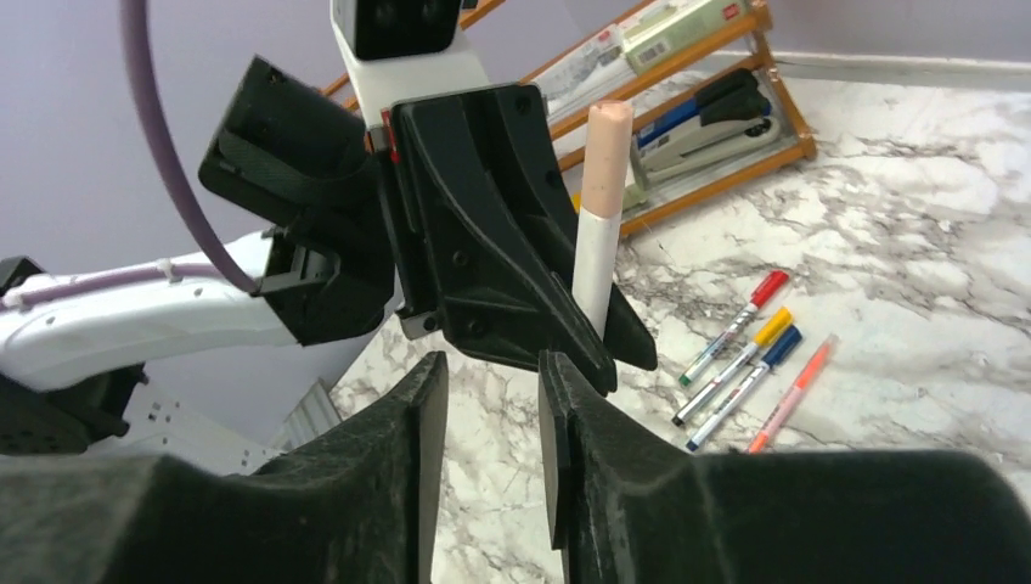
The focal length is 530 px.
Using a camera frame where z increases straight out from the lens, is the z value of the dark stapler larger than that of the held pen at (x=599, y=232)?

yes

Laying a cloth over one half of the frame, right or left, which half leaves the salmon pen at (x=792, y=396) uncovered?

left

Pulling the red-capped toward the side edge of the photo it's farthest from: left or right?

left

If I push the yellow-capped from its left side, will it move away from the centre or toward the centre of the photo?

away from the centre

